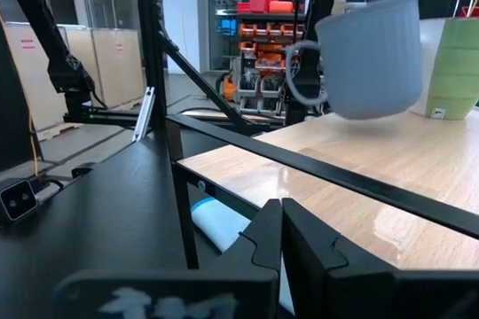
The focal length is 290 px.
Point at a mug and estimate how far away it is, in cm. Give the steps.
Position in the image: (464, 41)
Edges: (455, 119), (467, 18)
Size in pixels = √((467 − 455)² + (119 − 18)²) = 102 px
Physical size ≈ 10.3 cm
Distance = focal length × physical size ÷ size in pixels = 290 × 10.3 ÷ 102 = 29.3 cm
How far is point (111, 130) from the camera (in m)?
3.285
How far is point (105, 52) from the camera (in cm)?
332.2
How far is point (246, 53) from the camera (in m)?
2.283
